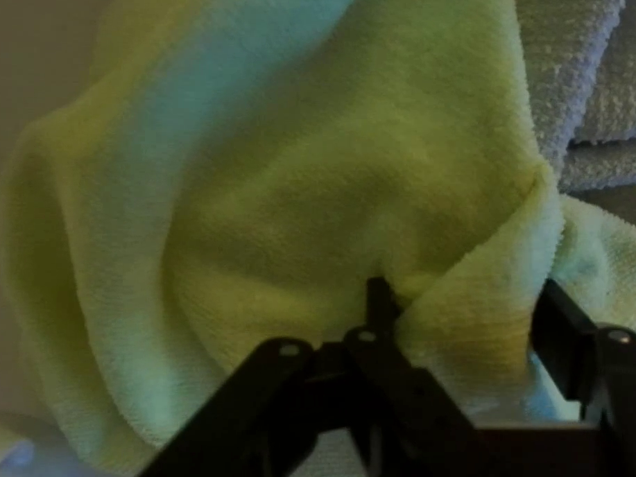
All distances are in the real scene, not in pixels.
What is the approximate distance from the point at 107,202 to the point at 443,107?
4.00 inches

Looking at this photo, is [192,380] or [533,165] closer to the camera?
[533,165]

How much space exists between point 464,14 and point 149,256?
12.1 centimetres

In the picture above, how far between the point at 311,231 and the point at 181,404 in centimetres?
8.3

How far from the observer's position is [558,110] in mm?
145

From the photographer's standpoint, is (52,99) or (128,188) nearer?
(128,188)

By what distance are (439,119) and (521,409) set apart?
3.43 inches

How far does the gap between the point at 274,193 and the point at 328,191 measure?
0.018 metres

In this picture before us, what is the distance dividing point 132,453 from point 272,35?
0.599 ft

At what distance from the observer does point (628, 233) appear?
16.4cm

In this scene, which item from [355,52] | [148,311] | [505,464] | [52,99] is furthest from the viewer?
[52,99]

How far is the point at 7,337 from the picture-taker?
0.762 ft

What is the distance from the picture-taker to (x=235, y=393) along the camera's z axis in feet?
0.341

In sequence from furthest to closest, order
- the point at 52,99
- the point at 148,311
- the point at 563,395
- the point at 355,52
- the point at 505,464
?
the point at 52,99, the point at 148,311, the point at 355,52, the point at 563,395, the point at 505,464

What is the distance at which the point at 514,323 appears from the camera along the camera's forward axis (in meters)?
0.130

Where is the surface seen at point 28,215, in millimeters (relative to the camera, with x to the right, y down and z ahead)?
(-93, -8, 176)

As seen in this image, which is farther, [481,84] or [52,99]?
[52,99]

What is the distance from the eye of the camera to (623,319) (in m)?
0.163

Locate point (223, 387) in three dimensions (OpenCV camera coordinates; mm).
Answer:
(-19, 30, 106)

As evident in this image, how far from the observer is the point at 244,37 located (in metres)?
0.144

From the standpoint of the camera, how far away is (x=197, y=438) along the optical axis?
0.092 m

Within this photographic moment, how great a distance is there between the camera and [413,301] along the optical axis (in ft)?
0.470

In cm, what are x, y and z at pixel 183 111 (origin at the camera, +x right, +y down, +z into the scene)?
(-3.8, -3.6, 15.0)
